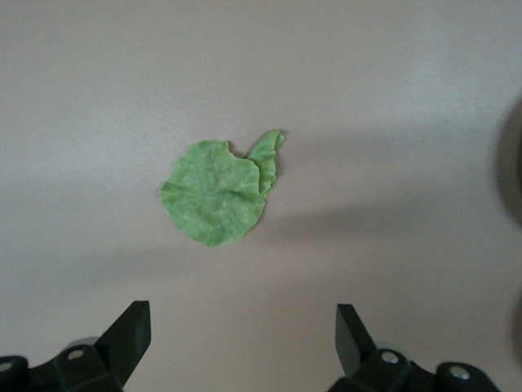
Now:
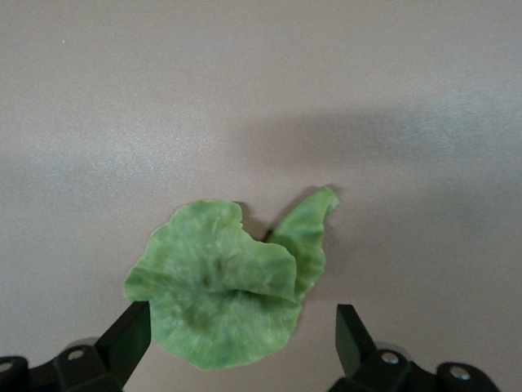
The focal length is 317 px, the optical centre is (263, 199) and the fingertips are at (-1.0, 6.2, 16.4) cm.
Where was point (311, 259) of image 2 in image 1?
[267, 169]
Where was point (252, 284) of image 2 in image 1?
[235, 184]
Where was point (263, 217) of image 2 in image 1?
[242, 149]
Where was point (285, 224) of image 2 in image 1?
[253, 152]
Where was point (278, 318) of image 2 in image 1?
[251, 208]
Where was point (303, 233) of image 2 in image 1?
[263, 156]
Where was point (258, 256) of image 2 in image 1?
[238, 167]
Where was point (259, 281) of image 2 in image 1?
[239, 181]
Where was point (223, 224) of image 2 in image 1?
[217, 154]
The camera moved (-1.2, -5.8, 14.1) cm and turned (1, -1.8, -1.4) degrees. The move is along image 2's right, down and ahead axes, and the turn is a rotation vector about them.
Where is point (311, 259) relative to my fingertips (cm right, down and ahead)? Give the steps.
Same point in image 1: (267, 169)
Lens distortion: small
Without the rotation = (267, 169) rotated by (-1, 1.8, 1.4) degrees = (278, 175)
Disparity in y = 175 - 259 = -84 px
Pixels from centre = 175 - 199 = -24 px
Depth = (focal length * move down - pixels from centre * move ahead) / disparity = (317 * (-5.8) - (-24) * 14.1) / (-84) = (-1838.6 - (-338.4)) / (-84) = -1500.2 / (-84) = 17.9 cm
Right of the camera = (x - centre x) * depth / focal length = (311 - 263) * 17.9 / 317 = 2.7 cm
Down from the camera = (y - centre y) * depth / focal length = (259 - 199) * 17.9 / 317 = 3.4 cm
Offset = (right, down, depth) - fingertips = (2.7, 3.4, 17.9) - (-1.0, 6.2, 16.4) = (3.7, -2.8, 1.5) cm
Between the fingers? no
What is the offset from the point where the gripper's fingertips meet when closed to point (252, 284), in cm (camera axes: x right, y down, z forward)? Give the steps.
Same point in image 1: (235, 184)
Lens distortion: small
Without the rotation = (235, 184) rotated by (-1, 1.8, 1.4) degrees = (245, 189)
Disparity in y = 189 - 284 = -95 px
Pixels from centre = 189 - 199 = -10 px
Depth = (focal length * move down - pixels from centre * move ahead) / disparity = (317 * (-5.8) - (-10) * 14.1) / (-95) = (-1838.6 - (-141)) / (-95) = -1697.6 / (-95) = 17.9 cm
Right of the camera = (x - centre x) * depth / focal length = (252 - 263) * 17.9 / 317 = -0.6 cm
Down from the camera = (y - centre y) * depth / focal length = (284 - 199) * 17.9 / 317 = 4.8 cm
Offset = (right, down, depth) - fingertips = (-0.6, 4.8, 17.9) - (-1.0, 6.2, 16.4) = (0.4, -1.4, 1.5) cm
Between the fingers? no
